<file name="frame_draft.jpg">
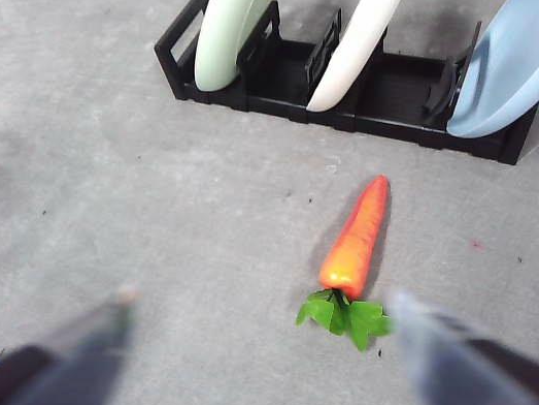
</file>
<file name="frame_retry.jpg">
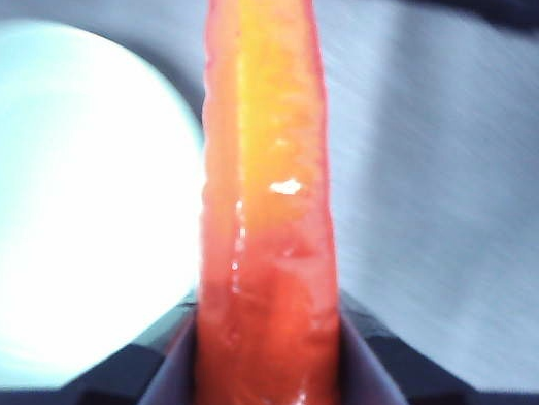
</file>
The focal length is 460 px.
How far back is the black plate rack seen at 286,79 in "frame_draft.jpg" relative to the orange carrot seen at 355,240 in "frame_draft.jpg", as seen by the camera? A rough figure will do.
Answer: about 6 inches
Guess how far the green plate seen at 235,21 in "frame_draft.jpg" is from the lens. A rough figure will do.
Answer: about 17 inches
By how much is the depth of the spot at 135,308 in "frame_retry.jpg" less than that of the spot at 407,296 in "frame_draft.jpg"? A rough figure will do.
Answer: 6 inches
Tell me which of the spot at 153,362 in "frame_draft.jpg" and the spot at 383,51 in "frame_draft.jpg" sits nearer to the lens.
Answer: the spot at 153,362 in "frame_draft.jpg"
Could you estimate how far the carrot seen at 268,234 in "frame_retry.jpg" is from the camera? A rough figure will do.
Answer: about 4 inches
